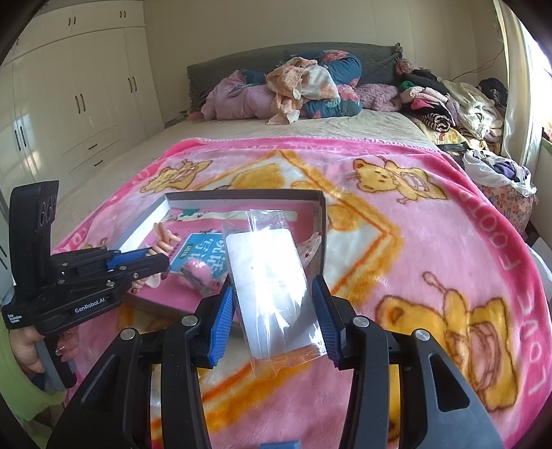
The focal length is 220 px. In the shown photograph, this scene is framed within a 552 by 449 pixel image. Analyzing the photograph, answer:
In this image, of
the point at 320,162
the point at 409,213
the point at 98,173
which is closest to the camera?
the point at 409,213

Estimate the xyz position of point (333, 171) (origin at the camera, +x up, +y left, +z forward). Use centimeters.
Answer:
(12.0, -13.1, 46.3)

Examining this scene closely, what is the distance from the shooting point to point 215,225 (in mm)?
334

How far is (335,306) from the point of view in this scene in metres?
0.087

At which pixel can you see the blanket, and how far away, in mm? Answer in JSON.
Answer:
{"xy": [434, 242], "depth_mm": 248}

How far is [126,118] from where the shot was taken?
1.901 m

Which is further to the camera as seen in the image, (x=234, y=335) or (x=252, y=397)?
(x=234, y=335)

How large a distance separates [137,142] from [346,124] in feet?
8.262

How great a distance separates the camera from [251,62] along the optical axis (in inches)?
63.20

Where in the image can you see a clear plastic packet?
(270,277)

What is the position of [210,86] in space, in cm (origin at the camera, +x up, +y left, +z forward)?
(143.1, 68.1, 181.6)

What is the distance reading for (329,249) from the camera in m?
0.273

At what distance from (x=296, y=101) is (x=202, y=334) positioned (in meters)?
1.170

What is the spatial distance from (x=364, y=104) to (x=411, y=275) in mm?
1460

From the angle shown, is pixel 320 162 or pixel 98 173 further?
pixel 98 173

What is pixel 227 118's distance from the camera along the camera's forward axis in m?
1.306

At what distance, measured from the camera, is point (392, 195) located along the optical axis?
35.3 centimetres

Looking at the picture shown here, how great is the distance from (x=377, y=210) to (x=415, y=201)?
0.301 feet

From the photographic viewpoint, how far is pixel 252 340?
9.8 centimetres
